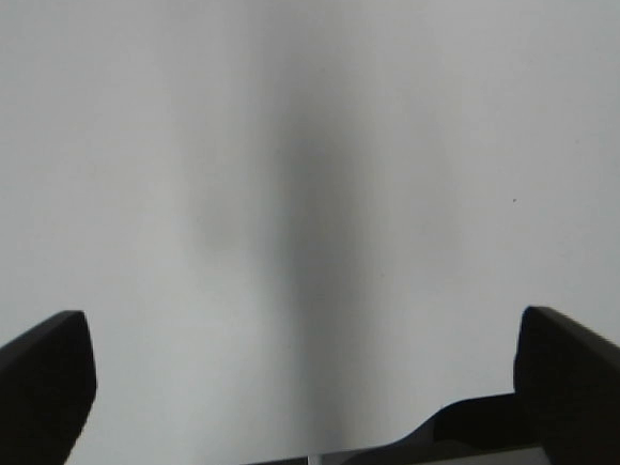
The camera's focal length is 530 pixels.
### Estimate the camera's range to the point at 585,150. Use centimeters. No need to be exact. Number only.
35

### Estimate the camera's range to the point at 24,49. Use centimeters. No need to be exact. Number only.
32

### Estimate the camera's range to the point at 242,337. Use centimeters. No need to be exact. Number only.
34

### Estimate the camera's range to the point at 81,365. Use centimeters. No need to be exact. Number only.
12

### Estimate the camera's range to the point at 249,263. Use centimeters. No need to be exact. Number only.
34

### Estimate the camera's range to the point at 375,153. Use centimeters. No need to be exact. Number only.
34

